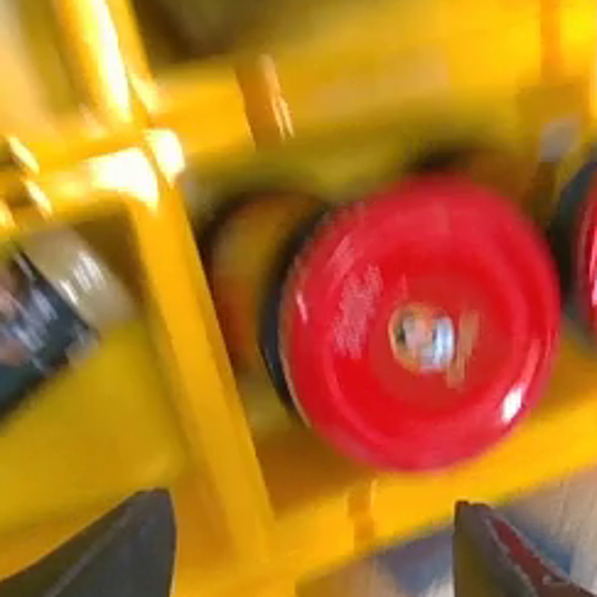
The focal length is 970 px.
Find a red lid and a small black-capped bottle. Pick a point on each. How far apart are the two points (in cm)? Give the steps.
Red lid: pixel (421, 300), depth ≈ 20.8 cm
Small black-capped bottle: pixel (35, 313), depth ≈ 26.9 cm
Gap in the image plane ≈ 10.3 cm
Depth gap = 26.9 - 20.8 = 6.1 cm
Straight-line distance = sqrt(gap in the image plane^2 + depth gap^2) = sqrt(10.3^2 + 6.1^2) = 12.0 cm
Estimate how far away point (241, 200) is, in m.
0.278
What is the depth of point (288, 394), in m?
0.220
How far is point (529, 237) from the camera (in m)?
0.214
